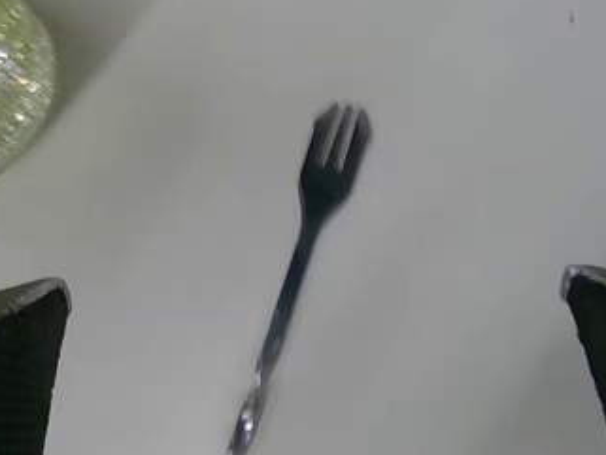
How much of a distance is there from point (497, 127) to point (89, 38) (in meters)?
0.117

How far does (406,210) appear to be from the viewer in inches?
7.47

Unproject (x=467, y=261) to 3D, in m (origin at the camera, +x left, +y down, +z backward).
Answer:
(-0.039, 0.008, -0.184)

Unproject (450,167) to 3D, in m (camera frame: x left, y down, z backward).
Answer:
(-0.037, -0.015, -0.192)

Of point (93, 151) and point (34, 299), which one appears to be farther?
point (93, 151)

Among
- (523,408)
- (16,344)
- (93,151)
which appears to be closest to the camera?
(16,344)

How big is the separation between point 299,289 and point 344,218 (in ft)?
0.071

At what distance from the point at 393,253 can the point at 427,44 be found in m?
0.058

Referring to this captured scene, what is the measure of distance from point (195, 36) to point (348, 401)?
0.109m

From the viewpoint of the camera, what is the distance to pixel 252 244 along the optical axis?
7.57 inches

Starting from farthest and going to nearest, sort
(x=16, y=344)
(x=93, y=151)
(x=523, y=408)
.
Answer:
(x=93, y=151), (x=523, y=408), (x=16, y=344)

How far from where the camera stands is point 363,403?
6.99 inches

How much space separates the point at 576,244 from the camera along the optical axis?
182 millimetres

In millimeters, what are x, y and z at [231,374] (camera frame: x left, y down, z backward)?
(18, 37, -183)

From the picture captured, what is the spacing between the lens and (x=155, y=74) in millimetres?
209

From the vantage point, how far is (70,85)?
0.211 meters

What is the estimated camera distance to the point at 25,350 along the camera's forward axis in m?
0.082

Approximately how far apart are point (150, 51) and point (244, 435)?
110mm

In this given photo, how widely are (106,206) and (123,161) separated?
0.014 metres

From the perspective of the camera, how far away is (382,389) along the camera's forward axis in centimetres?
17.8

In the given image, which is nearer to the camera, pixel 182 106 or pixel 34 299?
pixel 34 299

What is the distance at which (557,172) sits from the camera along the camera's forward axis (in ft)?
0.614

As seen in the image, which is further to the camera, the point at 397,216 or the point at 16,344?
the point at 397,216
